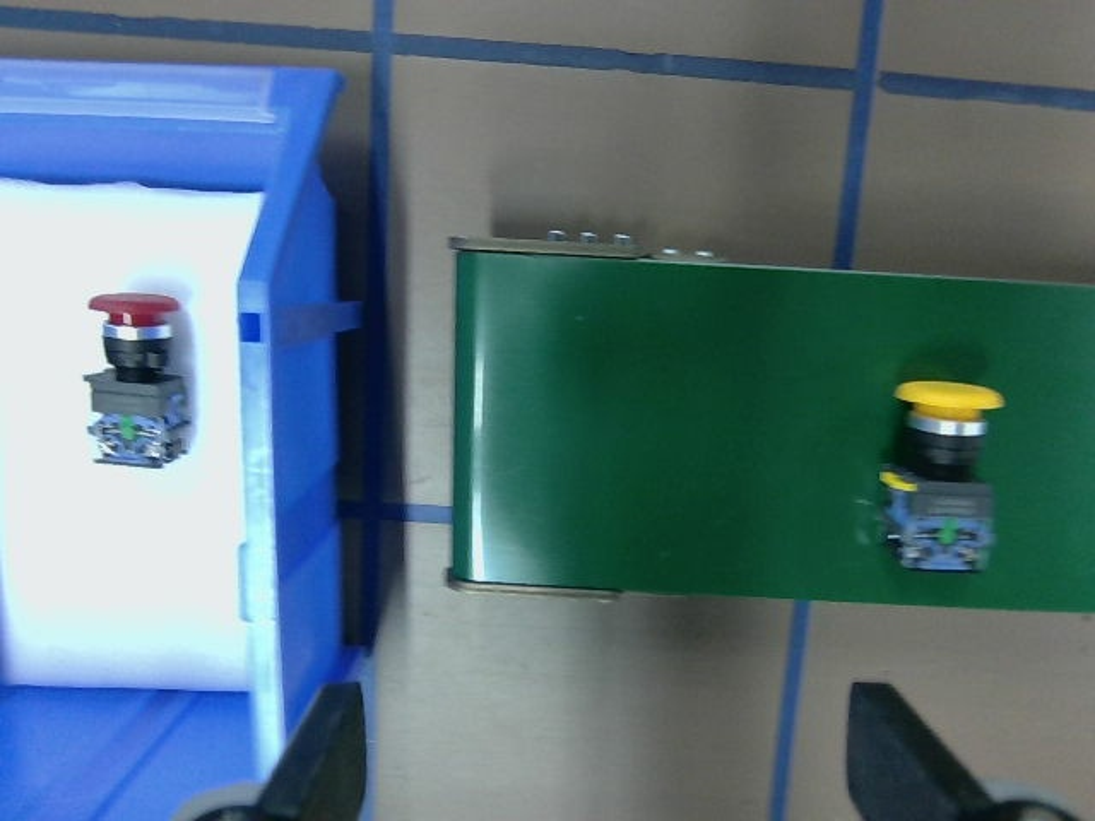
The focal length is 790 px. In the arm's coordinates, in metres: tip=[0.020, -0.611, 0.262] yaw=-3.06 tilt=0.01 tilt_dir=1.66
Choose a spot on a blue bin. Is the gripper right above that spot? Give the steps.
Blue bin: pixel (120, 751)
Spot straight below the gripper: (582, 486)
Offset right in the image ≈ -0.219 m
Offset up in the image ≈ -0.121 m
Image right, in the arm's axes = (cos(yaw), sin(yaw)) = (cos(-3.06), sin(-3.06)) = (-0.997, -0.082)
Image up, in the arm's axes = (-sin(yaw), cos(yaw)) = (0.082, -0.997)
Move = offset right × image right + offset up × image up = -0.219 × (-0.997, -0.082) + (-0.121) × (0.082, -0.997) = (0.208, 0.139) m
Goal = tip + move = (0.020, -0.611) + (0.208, 0.139) = (0.228, -0.472) m
Length of the move = √(0.208² + 0.139²) = 0.250 m
Lined up (within 0.02 m)? 0.250 ≥ 0.02, so no
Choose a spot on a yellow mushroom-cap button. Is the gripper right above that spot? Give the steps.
Yellow mushroom-cap button: pixel (936, 401)
Spot straight below the gripper: (582, 486)
Offset right in the image ≈ 0.152 m
Offset up in the image ≈ 0.037 m
Image right, in the arm's axes = (cos(yaw), sin(yaw)) = (cos(-3.06), sin(-3.06)) = (-0.997, -0.082)
Image up, in the arm's axes = (-sin(yaw), cos(yaw)) = (0.082, -0.997)
Move = offset right × image right + offset up × image up = 0.152 × (-0.997, -0.082) + 0.037 × (0.082, -0.997) = (-0.149, -0.049) m
Goal = tip + move = (0.020, -0.611) + (-0.149, -0.049) = (-0.129, -0.660) m
Length of the move = √((-0.149)² + (-0.049)²) = 0.157 m
Lined up (within 0.02 m)? 0.157 ≥ 0.02, so no
